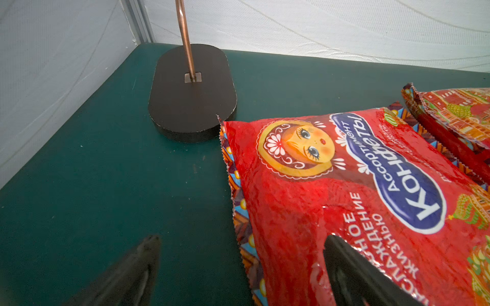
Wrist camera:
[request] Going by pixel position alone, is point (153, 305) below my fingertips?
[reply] yes
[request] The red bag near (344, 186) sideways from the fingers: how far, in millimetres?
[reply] right 76
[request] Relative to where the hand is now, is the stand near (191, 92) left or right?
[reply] left
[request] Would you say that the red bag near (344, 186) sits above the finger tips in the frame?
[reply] yes
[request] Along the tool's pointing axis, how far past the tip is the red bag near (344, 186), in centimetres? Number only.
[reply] 4.0
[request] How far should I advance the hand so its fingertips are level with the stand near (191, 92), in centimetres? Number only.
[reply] 18.4
